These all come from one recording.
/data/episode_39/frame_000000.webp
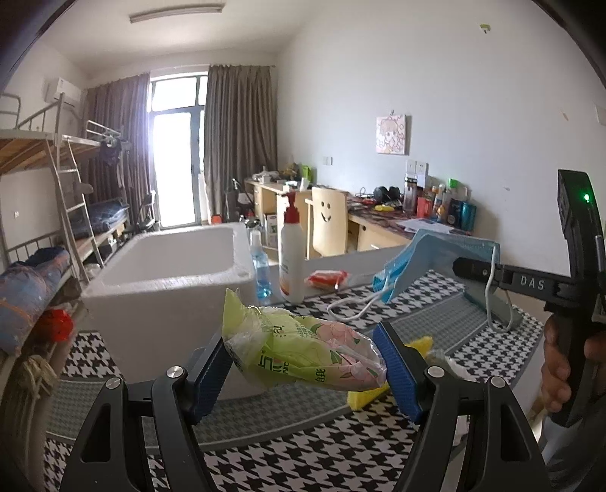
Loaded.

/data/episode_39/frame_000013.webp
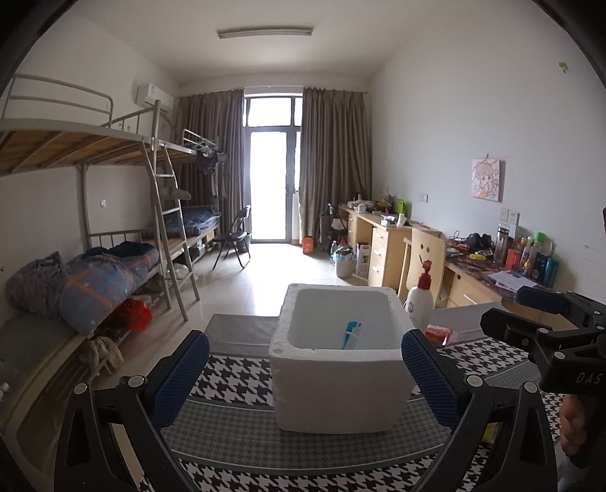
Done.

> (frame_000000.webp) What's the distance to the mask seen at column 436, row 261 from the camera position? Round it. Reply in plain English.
Around 8 inches.
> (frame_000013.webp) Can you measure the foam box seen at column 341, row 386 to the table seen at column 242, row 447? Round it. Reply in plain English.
Roughly 7 inches in a straight line.
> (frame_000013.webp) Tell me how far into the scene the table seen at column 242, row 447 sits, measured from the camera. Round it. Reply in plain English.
Close to 10 inches.
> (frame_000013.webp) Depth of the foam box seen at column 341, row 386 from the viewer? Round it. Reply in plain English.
Somewhere near 9 inches.
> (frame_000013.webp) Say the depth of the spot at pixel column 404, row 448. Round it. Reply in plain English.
9 inches or so.
